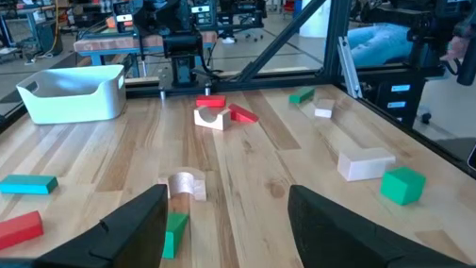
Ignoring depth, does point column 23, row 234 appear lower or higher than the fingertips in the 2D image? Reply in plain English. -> In the 2D image, point column 23, row 234 appears lower than the fingertips.
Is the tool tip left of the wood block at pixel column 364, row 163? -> yes
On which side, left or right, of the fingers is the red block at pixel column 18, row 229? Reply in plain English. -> Relative to the gripper, the red block at pixel column 18, row 229 is on the left.
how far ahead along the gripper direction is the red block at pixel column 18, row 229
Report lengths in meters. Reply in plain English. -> Along the gripper's pointing direction, the red block at pixel column 18, row 229 lies ahead of the fingertips by 0.180 meters.
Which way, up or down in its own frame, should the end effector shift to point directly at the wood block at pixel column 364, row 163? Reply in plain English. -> In the gripper's frame, the vertical direction toward the wood block at pixel column 364, row 163 is down.
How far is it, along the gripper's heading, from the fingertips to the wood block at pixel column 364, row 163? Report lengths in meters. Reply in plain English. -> The axial distance from the jaws to the wood block at pixel column 364, row 163 is 0.262 meters.
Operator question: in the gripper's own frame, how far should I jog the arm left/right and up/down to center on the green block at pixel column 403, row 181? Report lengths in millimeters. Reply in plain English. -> Aligning the claw with the green block at pixel column 403, row 181 in gripper coordinates takes 214 millimeters to the right and 99 millimeters down.
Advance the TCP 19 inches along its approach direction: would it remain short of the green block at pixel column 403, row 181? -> no
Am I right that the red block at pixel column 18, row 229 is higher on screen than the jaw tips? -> No.
